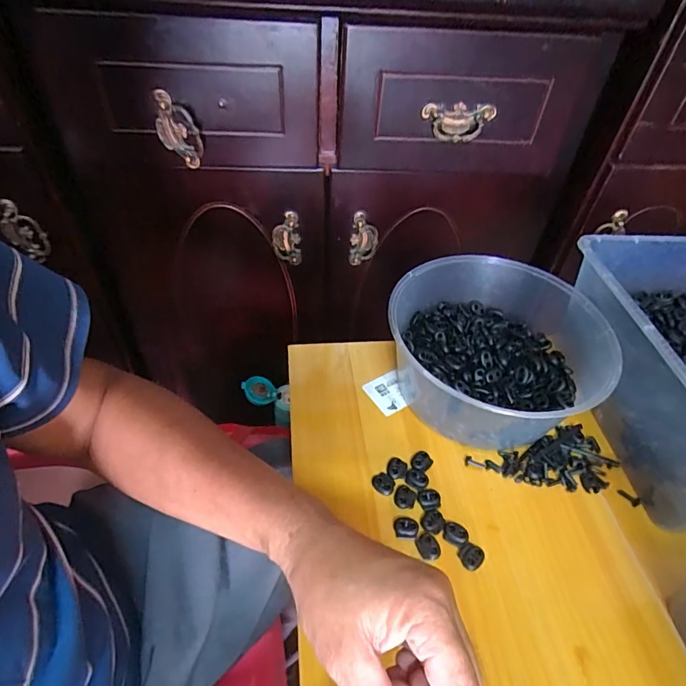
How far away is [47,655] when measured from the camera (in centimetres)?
26.7

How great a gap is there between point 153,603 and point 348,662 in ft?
0.84

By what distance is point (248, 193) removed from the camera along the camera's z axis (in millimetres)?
611

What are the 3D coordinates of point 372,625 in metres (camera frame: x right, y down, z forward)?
(0.015, 0.146, 0.229)

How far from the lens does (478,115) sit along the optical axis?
0.54 meters

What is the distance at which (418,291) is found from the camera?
52.7 centimetres

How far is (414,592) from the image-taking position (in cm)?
23.1

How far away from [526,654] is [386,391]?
0.870 feet

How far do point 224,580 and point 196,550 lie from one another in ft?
0.14

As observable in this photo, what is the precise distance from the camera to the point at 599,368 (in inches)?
17.75

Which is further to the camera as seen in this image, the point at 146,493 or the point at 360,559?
the point at 146,493

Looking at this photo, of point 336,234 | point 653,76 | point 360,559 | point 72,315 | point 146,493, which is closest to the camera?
point 360,559

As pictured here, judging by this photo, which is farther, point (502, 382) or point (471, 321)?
point (471, 321)

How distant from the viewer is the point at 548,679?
1.087 ft

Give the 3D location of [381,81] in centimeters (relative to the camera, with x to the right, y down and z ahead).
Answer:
(4.4, -30.1, 51.2)

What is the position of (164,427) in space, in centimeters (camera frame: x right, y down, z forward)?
(-13.2, 6.2, 32.9)

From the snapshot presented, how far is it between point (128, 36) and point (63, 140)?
0.15 metres

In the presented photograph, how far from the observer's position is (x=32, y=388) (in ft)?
0.87

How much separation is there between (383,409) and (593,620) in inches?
10.09

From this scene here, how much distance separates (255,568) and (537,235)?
2.029 feet

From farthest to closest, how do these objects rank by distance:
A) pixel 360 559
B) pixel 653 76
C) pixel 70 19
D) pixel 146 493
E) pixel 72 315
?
pixel 653 76 → pixel 70 19 → pixel 146 493 → pixel 72 315 → pixel 360 559

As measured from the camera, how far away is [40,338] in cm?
28.1

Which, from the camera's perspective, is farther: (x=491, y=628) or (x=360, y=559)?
(x=491, y=628)
